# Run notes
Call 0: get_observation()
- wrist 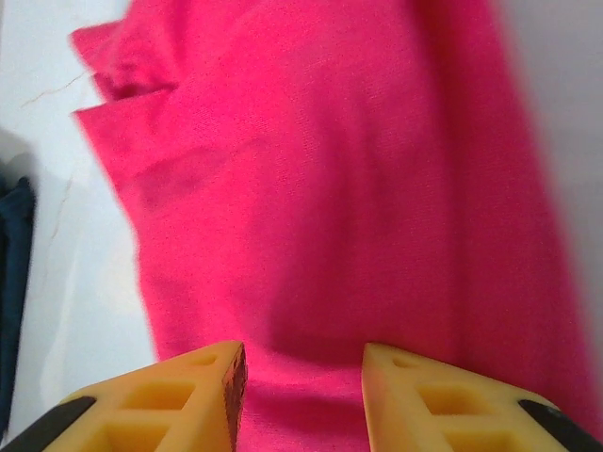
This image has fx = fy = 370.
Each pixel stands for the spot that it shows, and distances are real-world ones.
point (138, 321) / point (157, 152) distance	3 inches
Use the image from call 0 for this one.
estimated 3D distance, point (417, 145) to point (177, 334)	4 inches
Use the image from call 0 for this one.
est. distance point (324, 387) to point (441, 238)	2 inches
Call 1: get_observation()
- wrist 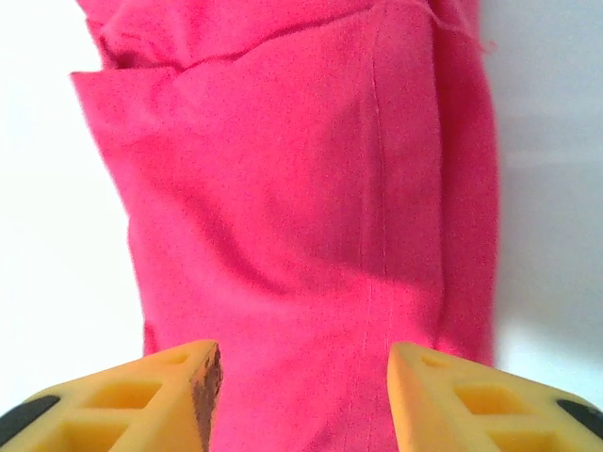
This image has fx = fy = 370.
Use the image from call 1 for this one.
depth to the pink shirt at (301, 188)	5 inches
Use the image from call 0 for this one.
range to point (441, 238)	4 inches
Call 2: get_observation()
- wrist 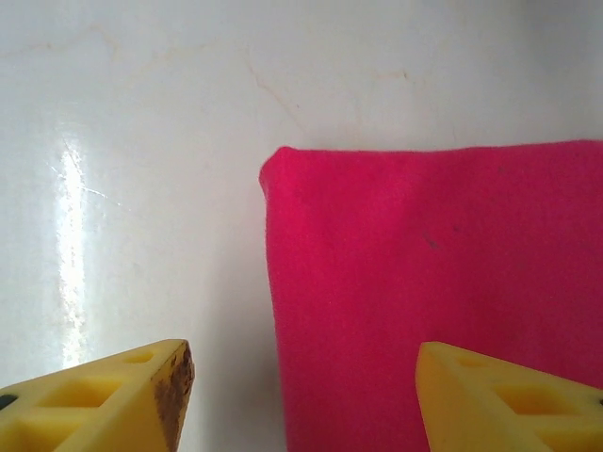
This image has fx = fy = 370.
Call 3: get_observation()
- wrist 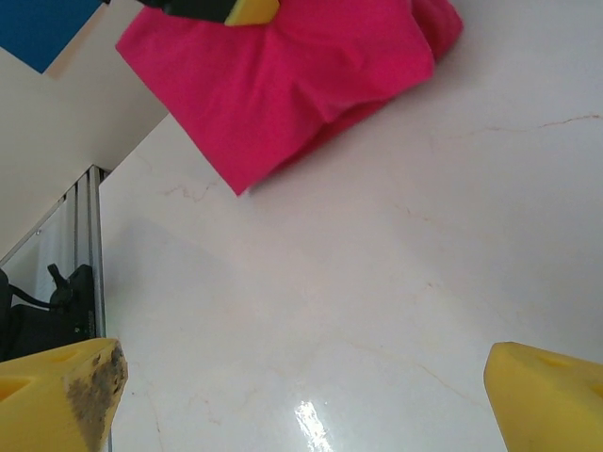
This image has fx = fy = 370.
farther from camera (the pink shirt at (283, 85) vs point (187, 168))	Point (187, 168)
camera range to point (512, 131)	9 inches
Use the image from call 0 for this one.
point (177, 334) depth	5 inches
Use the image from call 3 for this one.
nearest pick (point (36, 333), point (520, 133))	Point (520, 133)
